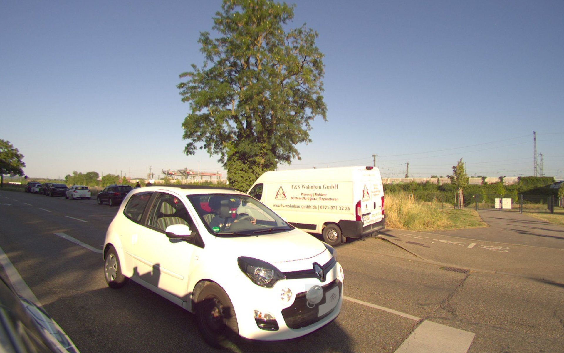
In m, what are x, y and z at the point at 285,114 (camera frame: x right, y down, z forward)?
(0.55, -4.08, 20.35)

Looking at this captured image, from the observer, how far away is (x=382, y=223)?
993 cm

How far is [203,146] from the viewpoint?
24.6m

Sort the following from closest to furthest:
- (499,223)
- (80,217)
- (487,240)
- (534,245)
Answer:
(534,245) < (487,240) < (80,217) < (499,223)

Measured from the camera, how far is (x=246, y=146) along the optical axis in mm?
22253

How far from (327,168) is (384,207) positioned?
2.48m

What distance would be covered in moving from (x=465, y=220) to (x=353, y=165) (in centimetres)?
1368

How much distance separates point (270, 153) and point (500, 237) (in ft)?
47.0

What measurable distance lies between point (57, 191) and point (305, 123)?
31930 millimetres

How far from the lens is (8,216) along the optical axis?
12959 millimetres

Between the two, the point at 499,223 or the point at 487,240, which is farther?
the point at 499,223

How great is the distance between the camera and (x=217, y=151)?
23356 millimetres

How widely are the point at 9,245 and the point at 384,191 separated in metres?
10.5

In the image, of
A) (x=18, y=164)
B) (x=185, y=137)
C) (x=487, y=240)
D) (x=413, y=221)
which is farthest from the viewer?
(x=18, y=164)

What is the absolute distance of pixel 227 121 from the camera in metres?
25.5

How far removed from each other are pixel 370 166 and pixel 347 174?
2.94 feet

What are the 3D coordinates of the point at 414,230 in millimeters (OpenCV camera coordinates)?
(5659, 2209, 12118)

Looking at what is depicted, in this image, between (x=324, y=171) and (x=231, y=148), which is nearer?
(x=324, y=171)

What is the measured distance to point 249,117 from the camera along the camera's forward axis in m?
22.2

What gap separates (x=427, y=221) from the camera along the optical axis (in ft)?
44.1

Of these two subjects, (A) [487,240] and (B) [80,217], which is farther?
(B) [80,217]

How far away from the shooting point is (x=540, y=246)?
30.3 feet

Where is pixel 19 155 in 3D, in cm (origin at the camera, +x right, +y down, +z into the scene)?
(-6130, -466, 6954)
